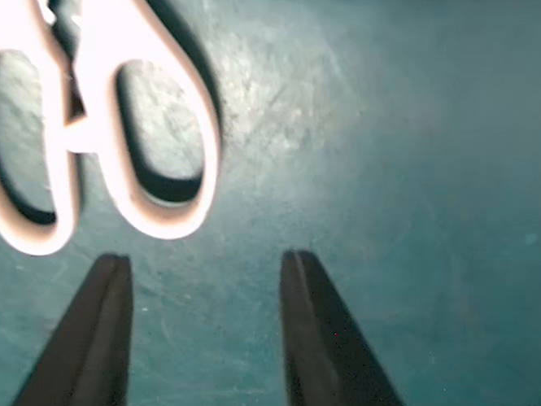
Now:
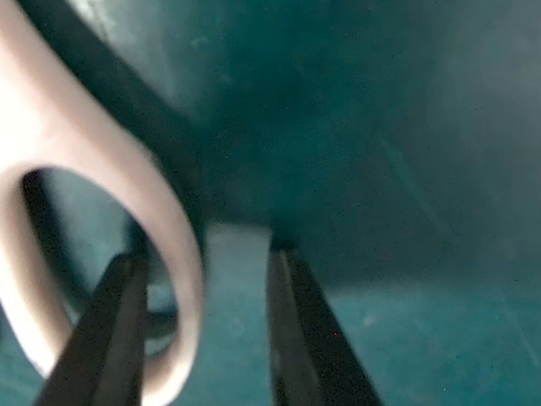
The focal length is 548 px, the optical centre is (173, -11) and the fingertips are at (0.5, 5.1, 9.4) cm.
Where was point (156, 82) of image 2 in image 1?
[198, 16]
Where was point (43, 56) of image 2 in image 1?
out of view
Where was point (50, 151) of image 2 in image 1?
[142, 52]
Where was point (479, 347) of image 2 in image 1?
[396, 203]
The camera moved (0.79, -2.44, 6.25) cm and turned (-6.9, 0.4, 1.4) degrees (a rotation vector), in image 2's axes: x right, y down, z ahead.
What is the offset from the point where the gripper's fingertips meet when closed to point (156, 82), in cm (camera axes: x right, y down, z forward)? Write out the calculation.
Match in image 1: (198, 16)
Lens distortion: small
Without the rotation = (198, 16) rotated by (6.9, -0.4, -1.4) degrees = (194, -51)
Shift in y = -51 - 82 = -133 px
Pixels from centre = -51 - (-11) = -40 px
Depth = (focal length * move down - pixels from centre * move ahead) / shift = (548 * (-2.44) - (-40) * 6.25) / (-133) = (-1337.12 - (-250)) / (-133) = -1087.12 / (-133) = 8.2 cm
Right of the camera = (x - centre x) * depth / focal length = (156 - 173) * 8.2 / 548 = -0.3 cm
Down from the camera = (y - centre y) * depth / focal length = (82 - (-11)) * 8.2 / 548 = 1.4 cm
From the fingertips = (right, down, depth) - fingertips = (-0.3, 1.4, 8.2) - (0.5, 5.1, 9.4) = (-0.8, -3.7, -1.2) cm
Would the fingertips close on that exact spot? no
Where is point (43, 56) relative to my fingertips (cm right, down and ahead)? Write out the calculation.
Match in image 1: out of view, so can't triangulate
Depth by eye ≈ 7.5 cm
Right of the camera = (x - centre x) * depth / focal length = (43 - 173) * 7.5 / 548 = -1.8 cm
Down from the camera = (y - centre y) * depth / focal length = (56 - (-11)) * 7.5 / 548 = 0.9 cm
From the fingertips = (right, down, depth) - fingertips = (-1.8, 0.9, 7.5) - (0.5, 5.1, 9.4) = (-2.3, -4.2, -1.9) cm
Would the fingertips close on that exact spot? no
